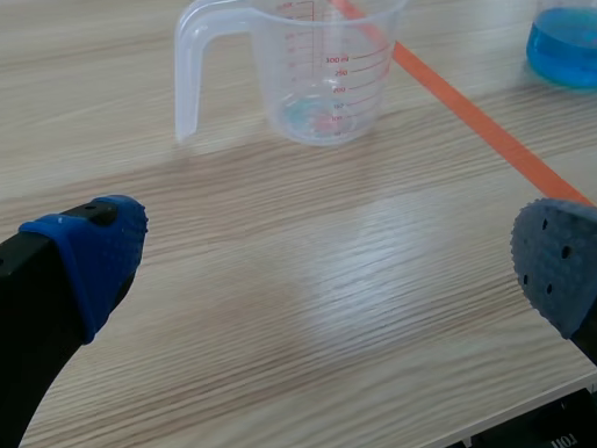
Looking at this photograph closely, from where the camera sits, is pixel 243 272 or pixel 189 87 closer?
pixel 243 272

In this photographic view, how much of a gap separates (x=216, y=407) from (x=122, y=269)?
0.10 meters

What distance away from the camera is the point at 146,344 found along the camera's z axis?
0.20 m

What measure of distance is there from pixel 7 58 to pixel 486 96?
395mm

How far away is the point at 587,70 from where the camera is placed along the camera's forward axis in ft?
1.09

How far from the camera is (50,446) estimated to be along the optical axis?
169 millimetres

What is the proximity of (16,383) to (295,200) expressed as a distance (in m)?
0.20

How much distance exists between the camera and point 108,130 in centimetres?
31.1

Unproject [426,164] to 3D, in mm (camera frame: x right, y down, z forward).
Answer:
(80, -37, 287)

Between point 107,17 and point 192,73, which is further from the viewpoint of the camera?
point 107,17

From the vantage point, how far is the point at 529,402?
18.4 centimetres

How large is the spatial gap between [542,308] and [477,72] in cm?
31.4

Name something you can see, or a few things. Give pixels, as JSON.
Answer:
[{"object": "blue beaker", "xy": [590, 19]}]

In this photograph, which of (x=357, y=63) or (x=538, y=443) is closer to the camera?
(x=357, y=63)

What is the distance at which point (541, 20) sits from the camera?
1.111ft

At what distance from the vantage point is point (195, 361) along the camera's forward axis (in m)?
0.20

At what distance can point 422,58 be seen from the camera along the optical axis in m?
0.38

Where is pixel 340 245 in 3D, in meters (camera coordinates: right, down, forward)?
(0.022, 0.011, 0.240)
